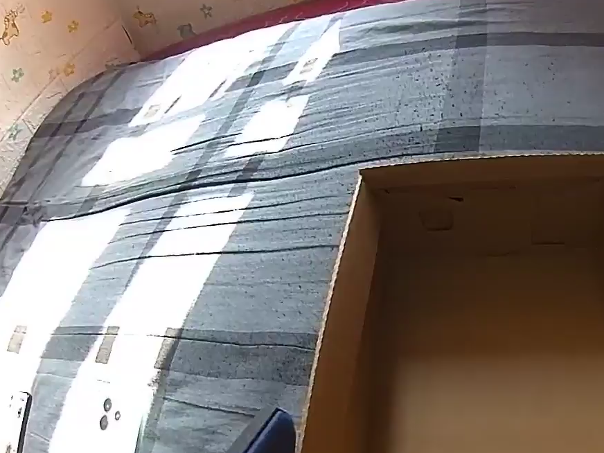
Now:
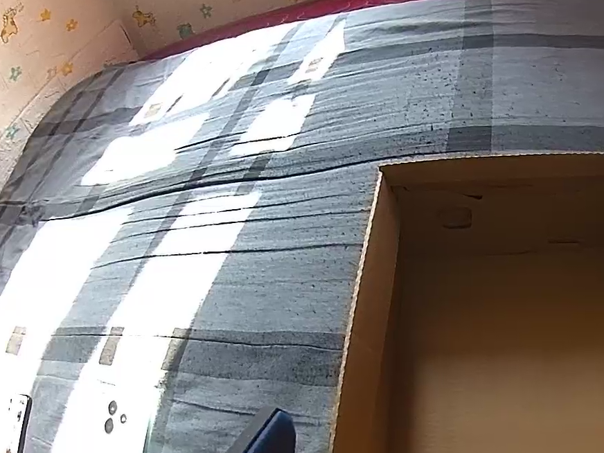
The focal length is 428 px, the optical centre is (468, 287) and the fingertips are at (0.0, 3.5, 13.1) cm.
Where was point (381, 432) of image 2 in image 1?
[357, 432]
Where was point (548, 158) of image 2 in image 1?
[528, 159]
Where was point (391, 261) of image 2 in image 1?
[368, 264]
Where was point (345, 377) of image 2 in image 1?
[316, 379]
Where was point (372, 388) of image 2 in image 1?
[344, 389]
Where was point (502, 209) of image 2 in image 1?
[484, 210]
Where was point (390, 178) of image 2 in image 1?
[371, 181]
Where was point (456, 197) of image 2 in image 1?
[437, 199]
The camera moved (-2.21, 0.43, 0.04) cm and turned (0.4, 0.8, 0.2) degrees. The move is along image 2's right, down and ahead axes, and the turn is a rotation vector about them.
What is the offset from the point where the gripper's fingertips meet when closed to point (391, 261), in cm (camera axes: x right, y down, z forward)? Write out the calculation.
Same point in image 1: (368, 264)
Lens distortion: small
Without the rotation = (368, 264) rotated by (-0.4, -0.8, -0.2) degrees = (362, 267)
Shift in x = 362 - 391 = -29 px
Pixels from centre = 362 - 468 = -106 px
Depth = (focal length * move right - pixels from centre * move ahead) / shift = (428 * (-2.21) - (-106) * 0.04) / (-29) = (-945.88 - (-4.24)) / (-29) = -941.64 / (-29) = 32.5 cm
Right of the camera ~ -6.0 cm
Down from the camera ~ -2.0 cm
Offset = (right, down, depth) - fingertips = (-6.0, -2.0, 32.5) - (0.0, 3.5, 13.1) = (-6.0, -5.5, 19.4) cm
If I closed now, would that point be between the fingertips? no
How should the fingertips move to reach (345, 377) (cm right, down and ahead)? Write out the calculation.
Same point in image 1: (316, 379)
Lens distortion: too large to triangulate
Depth ~ 24.7 cm
Right of the camera ~ -7.4 cm
Down from the camera ~ 5.4 cm
Offset = (right, down, depth) - fingertips = (-7.4, 5.4, 24.7) - (0.0, 3.5, 13.1) = (-7.4, 1.9, 11.6) cm
If I closed now, would that point be between the fingertips? no
